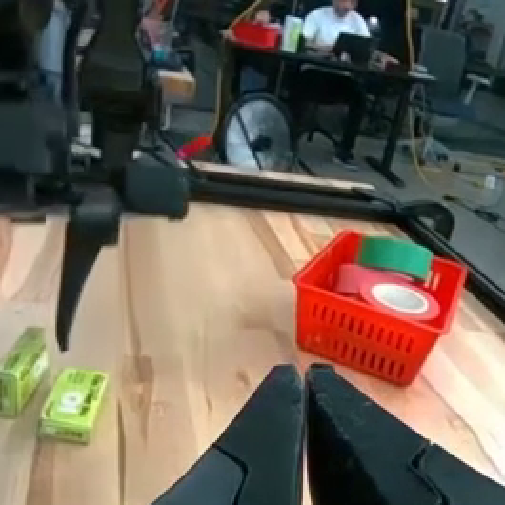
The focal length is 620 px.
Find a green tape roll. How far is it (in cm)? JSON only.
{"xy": [397, 256], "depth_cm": 52.6}
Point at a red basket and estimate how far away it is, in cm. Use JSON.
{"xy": [380, 343], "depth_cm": 45.2}
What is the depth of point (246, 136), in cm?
336.5
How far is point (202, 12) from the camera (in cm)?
329.7
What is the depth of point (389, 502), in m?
0.065
